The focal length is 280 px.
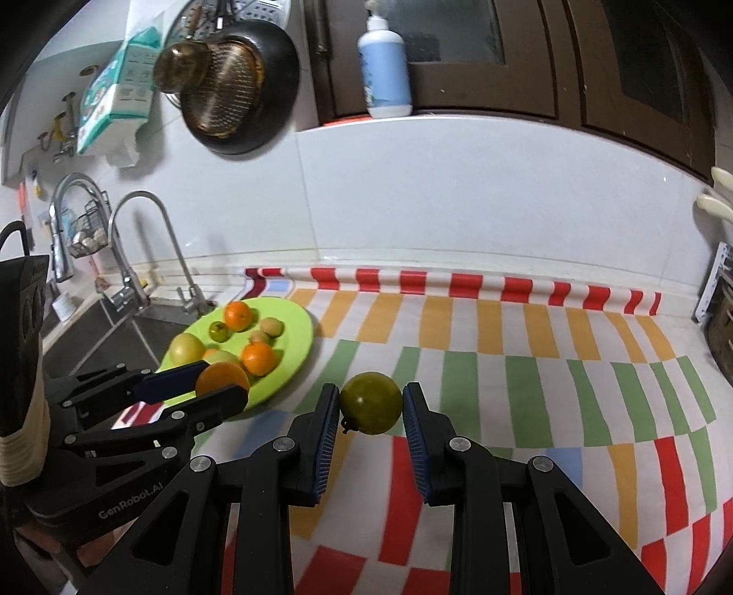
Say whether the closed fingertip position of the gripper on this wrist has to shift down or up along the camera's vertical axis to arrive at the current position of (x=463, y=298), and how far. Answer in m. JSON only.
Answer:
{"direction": "up", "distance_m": 0.060}

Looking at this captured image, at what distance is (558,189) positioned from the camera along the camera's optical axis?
279mm

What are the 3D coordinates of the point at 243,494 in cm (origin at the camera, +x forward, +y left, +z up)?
(5.4, 3.1, -4.4)

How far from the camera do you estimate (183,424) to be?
0.101 m

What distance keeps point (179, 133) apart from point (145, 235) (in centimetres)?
31.4

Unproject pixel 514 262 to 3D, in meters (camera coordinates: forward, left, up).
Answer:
(0.356, -0.201, 0.074)

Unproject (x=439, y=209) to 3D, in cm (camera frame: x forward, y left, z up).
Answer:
(34.8, -9.0, 13.9)

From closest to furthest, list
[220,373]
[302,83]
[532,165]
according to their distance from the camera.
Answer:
[220,373]
[532,165]
[302,83]

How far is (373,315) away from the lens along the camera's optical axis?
14.89 inches

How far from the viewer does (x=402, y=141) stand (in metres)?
0.305

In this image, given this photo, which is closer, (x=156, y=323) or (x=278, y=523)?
(x=278, y=523)

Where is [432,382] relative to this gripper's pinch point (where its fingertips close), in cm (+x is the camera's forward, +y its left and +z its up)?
(14.6, -6.1, -3.2)

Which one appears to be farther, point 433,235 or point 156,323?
point 156,323

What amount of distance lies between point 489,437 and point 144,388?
264mm

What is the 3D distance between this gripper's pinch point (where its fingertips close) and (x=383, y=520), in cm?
12.2

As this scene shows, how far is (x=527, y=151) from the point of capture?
265 millimetres

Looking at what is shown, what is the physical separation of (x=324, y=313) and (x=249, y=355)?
13.6cm

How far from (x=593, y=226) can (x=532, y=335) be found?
185 mm

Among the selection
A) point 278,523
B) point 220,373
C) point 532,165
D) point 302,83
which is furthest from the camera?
point 302,83

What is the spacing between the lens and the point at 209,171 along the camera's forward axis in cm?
38.9

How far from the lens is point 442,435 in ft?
0.276

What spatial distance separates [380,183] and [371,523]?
37.5cm

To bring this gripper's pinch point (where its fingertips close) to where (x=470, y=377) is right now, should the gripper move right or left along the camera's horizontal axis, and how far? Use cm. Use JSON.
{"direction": "right", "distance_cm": 10.2}

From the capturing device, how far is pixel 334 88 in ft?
1.078

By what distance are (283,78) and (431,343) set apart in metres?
0.390

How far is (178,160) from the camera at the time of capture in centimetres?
38.5

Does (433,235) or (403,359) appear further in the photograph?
(433,235)
